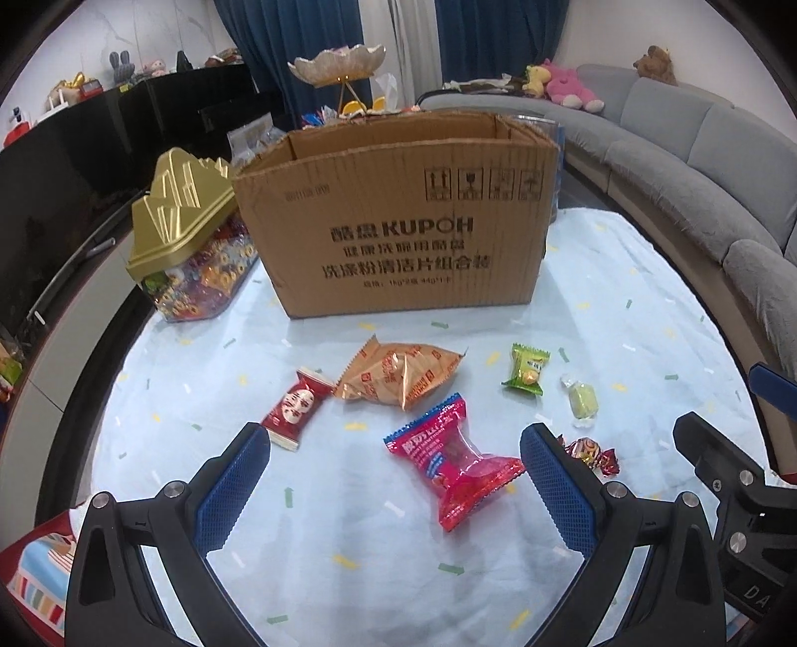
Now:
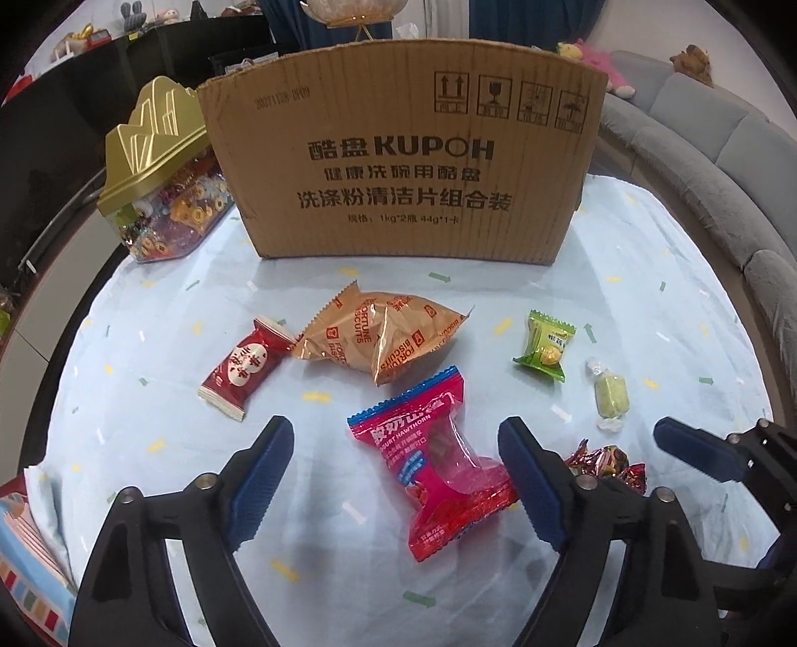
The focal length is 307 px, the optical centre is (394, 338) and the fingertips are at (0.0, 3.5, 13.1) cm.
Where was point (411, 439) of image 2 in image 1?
[432, 446]
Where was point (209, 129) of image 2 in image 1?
[244, 213]
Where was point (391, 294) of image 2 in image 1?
[406, 344]
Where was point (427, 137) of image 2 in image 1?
[422, 219]
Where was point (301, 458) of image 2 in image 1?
[347, 473]
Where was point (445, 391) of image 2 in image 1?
[452, 411]
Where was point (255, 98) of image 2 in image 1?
[285, 192]
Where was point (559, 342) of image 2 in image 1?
[536, 365]
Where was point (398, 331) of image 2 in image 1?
[415, 371]
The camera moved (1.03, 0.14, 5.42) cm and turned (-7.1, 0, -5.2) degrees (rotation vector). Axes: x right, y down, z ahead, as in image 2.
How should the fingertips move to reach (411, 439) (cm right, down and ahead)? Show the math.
In image 1: (432, 446)
Lens distortion: small
Corrected for the turn = (432, 446) rotated by (7.1, 0, 5.2) degrees = (423, 408)
Shift in y = 408 - 439 = -31 px
Pixels from centre = 408 - 338 = 70 px
Depth = (focal length · move down - pixels from centre · move ahead) / shift = (307 · 0.14 - 70 · 5.42) / (-31) = (42.98 - 379.4) / (-31) = -336.42 / (-31) = 10.9 cm
Right of the camera = (x - centre x) · depth / focal length = (411 - 394) · 10.9 / 307 = 0.6 cm
Down from the camera = (y - centre y) · depth / focal length = (439 - 338) · 10.9 / 307 = 3.6 cm
Offset = (right, down, depth) - fingertips = (0.6, 3.6, 10.9) - (0.0, 3.5, 13.1) = (0.6, 0.1, -2.2) cm
Would closing now pinch that exact spot? yes
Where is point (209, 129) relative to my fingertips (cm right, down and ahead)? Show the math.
In image 1: (244, 213)
Lens distortion: too large to triangulate
Depth by eye ≈ 12.7 cm
Right of the camera ≈ -11.1 cm
Down from the camera ≈ -12.6 cm
Offset = (right, down, depth) - fingertips = (-11.1, -12.6, 12.7) - (0.0, 3.5, 13.1) = (-11.1, -16.1, -0.4) cm
Would closing now pinch that exact spot? no
